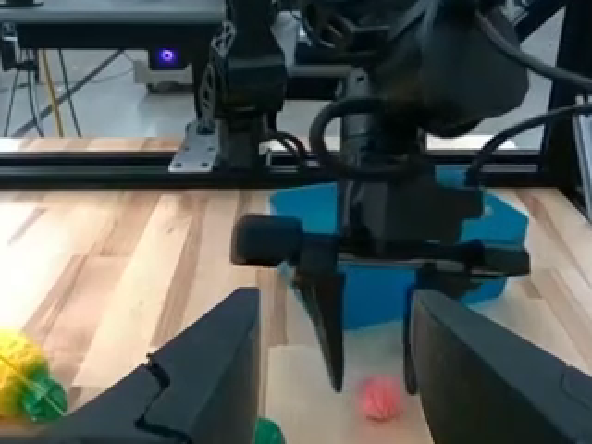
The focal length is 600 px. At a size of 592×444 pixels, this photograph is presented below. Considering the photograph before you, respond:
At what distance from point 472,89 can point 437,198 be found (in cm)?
6.7

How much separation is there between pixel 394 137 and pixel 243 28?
0.886 ft

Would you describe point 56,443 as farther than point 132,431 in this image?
No

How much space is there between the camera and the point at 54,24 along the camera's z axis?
1.09 metres

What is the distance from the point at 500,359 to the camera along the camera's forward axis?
7.7 cm

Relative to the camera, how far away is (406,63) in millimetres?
326

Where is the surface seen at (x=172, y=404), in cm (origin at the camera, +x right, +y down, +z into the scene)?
(-1.3, 2.0, 6.4)

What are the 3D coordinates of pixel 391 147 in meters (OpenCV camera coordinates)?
(0.057, -0.045, 0.363)

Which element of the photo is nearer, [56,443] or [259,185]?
[56,443]

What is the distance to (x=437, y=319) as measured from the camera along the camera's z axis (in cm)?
9.3

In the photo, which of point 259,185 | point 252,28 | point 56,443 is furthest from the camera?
point 259,185

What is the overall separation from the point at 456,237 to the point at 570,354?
24.0 cm

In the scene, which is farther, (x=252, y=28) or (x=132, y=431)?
(x=252, y=28)

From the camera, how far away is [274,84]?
0.62 metres

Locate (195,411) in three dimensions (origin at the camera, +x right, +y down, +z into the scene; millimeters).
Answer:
(-10, 20, 62)

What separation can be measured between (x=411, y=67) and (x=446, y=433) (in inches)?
10.32

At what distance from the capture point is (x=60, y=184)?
826mm

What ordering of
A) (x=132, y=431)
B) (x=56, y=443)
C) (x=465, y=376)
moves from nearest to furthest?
(x=56, y=443) < (x=132, y=431) < (x=465, y=376)

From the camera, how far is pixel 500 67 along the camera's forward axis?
0.31m

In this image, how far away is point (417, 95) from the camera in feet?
1.05

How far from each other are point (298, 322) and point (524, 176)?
1.422 ft

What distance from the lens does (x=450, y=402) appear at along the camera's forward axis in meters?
0.09
